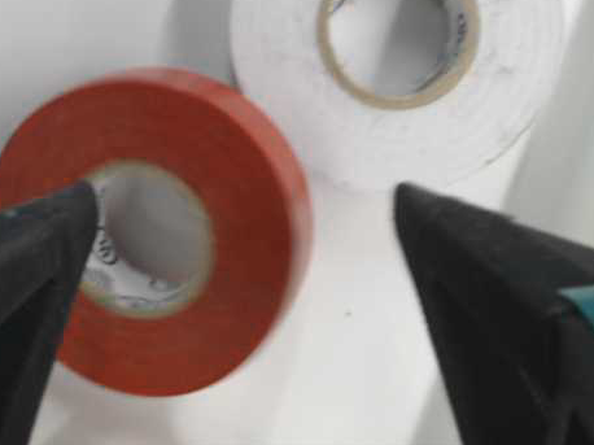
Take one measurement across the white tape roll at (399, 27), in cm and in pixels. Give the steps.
True size ≈ 7.7 cm
Edge pixels: (231, 27), (562, 27)
Apparent size = 562 − 231 = 331 px
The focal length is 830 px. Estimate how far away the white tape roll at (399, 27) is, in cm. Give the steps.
Distance from the camera = focal length × true size / apparent size = 830 × 7.7 / 331 = 19.3 cm
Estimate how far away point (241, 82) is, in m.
0.193
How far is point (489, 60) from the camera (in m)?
0.191
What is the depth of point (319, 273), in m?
0.214
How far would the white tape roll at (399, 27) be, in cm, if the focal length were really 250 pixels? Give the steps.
Distance from the camera = focal length × true size / apparent size = 250 × 7.7 / 331 = 5.8 cm
